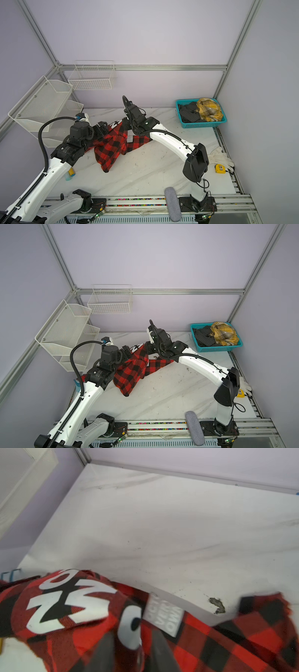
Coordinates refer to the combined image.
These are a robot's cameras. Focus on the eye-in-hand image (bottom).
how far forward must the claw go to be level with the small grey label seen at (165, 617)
14.4 cm.
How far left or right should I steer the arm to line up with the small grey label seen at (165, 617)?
Right by 6.4 cm.
